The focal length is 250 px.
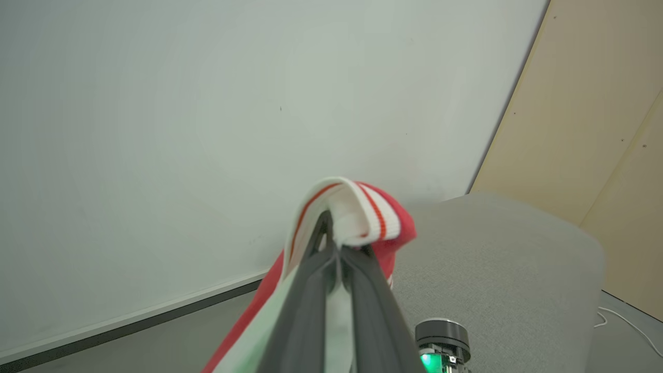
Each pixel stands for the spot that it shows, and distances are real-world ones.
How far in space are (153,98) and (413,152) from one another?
0.918 m

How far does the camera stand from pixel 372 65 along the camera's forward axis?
29.60 inches

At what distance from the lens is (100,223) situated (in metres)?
0.509

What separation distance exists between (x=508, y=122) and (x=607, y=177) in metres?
0.529

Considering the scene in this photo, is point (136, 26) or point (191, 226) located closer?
point (136, 26)

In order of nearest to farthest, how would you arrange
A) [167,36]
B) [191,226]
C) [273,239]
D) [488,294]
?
[167,36] → [488,294] → [191,226] → [273,239]

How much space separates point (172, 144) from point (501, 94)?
1573 millimetres

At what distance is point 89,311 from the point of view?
22.15 inches

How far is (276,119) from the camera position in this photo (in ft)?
2.125

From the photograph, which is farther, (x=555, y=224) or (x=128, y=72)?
(x=555, y=224)

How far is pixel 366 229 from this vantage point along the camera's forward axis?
0.260 feet

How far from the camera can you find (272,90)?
610mm

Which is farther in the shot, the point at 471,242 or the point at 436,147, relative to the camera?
the point at 436,147

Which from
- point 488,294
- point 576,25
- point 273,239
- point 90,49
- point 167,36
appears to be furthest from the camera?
point 576,25

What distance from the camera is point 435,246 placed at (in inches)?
24.90

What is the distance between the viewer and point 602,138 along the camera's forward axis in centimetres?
100.9

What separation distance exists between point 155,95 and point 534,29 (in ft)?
5.764

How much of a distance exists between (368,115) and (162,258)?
0.721 meters

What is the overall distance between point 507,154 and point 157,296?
1.681m

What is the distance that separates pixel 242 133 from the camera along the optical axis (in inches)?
24.03

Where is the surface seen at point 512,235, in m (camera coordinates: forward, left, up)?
(0.722, -0.529, -0.112)

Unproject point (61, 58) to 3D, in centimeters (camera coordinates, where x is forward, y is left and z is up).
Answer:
(37.7, 43.2, 22.3)

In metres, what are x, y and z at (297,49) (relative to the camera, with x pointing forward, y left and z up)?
(0.602, 0.081, 0.355)
